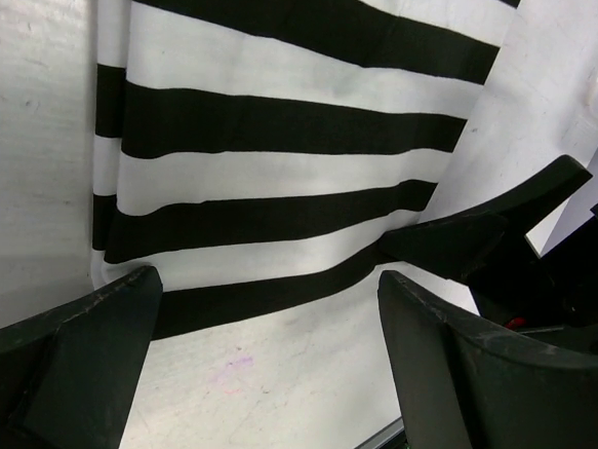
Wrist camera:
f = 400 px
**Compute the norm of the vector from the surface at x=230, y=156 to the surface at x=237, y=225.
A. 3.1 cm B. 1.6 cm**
A

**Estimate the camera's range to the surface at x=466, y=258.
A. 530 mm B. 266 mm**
B

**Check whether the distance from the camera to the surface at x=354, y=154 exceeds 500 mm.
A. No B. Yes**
A

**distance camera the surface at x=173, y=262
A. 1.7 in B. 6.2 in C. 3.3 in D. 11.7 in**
B

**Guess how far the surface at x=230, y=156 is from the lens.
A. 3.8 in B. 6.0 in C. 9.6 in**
B

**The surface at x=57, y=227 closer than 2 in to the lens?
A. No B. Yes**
A

